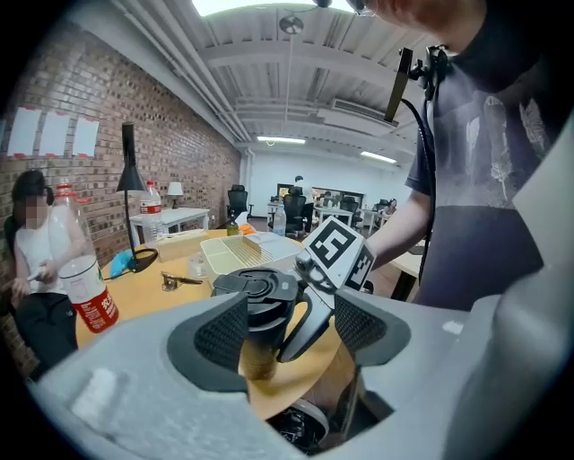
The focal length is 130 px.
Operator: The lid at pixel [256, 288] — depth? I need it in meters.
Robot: Around 0.127 m
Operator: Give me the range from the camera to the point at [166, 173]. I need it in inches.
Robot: Around 52.5 in
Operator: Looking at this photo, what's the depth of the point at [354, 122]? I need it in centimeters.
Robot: Around 208.2 cm
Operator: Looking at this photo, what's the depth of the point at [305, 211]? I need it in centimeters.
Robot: Around 336.3 cm
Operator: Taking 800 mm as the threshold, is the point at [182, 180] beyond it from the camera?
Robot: Yes
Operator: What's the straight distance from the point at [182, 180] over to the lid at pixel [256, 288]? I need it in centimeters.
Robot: Around 234.7 cm
